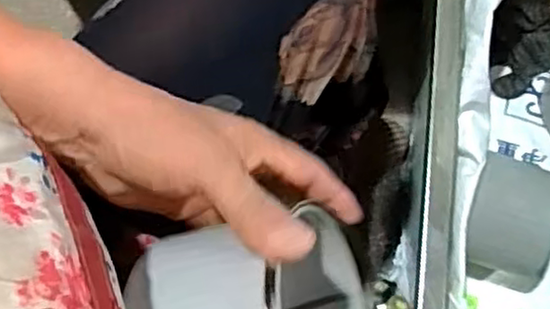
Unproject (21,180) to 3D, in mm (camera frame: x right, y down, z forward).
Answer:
(-85, 9, 224)

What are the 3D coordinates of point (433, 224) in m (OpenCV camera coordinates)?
(0.125, 0.055, 0.532)

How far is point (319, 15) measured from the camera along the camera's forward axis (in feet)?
1.200

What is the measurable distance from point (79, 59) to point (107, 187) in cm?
6.0

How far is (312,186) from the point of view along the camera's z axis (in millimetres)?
346

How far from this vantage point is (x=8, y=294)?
19.9cm

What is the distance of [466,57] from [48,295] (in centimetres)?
47.8

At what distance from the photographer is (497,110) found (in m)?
0.731

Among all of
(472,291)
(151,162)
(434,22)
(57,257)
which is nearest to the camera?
(57,257)

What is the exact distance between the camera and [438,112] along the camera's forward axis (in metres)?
0.561

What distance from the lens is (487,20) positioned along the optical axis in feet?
1.980

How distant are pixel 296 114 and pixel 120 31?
4.46 inches

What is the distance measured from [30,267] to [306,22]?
0.688 ft

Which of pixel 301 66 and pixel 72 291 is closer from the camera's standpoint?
pixel 72 291

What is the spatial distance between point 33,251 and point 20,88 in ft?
0.350

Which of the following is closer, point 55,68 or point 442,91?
point 55,68

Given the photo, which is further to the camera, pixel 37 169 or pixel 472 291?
pixel 472 291

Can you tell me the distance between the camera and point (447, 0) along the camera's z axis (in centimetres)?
59.0

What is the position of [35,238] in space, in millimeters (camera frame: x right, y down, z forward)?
(-77, 27, 215)

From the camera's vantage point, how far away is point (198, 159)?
28.2 centimetres

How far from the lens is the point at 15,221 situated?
213 millimetres

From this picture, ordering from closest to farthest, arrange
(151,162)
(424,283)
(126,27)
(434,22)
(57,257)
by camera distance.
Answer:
(57,257) < (151,162) < (126,27) < (424,283) < (434,22)

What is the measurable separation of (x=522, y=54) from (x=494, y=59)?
0.096 ft
